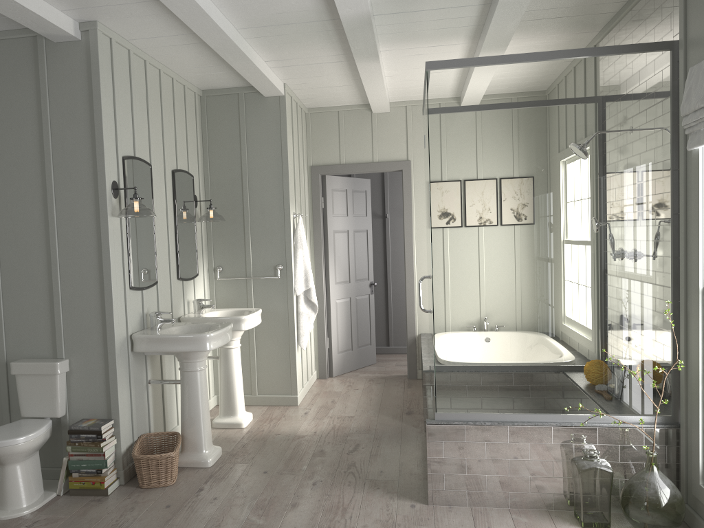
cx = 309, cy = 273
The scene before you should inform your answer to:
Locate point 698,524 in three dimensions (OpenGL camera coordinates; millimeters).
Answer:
(1819, -1177, -2845)

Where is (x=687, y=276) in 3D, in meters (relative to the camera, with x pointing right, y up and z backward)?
(1.82, -0.02, -2.92)

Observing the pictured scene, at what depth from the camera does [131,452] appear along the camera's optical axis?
3.85 meters

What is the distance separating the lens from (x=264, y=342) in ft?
17.6

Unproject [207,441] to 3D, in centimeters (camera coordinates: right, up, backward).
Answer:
(-68, -111, -403)

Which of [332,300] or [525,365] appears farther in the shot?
[332,300]

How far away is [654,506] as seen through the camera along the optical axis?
2784 mm

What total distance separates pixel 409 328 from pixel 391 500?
114 inches

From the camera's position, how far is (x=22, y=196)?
3720 millimetres

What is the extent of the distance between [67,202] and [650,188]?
323cm

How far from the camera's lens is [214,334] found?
3.82m

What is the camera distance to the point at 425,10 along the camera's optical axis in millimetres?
3591

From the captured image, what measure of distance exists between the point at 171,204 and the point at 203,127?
1038 millimetres

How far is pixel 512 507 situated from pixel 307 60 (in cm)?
329

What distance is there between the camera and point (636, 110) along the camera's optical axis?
302 cm

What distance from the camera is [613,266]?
10.1 feet

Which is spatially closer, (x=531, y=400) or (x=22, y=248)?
(x=531, y=400)

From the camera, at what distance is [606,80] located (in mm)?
3036

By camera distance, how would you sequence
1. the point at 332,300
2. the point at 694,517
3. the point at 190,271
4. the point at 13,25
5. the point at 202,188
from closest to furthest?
the point at 694,517
the point at 13,25
the point at 190,271
the point at 202,188
the point at 332,300

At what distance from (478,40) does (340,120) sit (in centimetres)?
211

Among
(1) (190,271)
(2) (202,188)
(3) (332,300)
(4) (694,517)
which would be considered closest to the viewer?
(4) (694,517)

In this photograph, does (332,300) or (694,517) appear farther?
(332,300)

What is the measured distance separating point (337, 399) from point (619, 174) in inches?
126
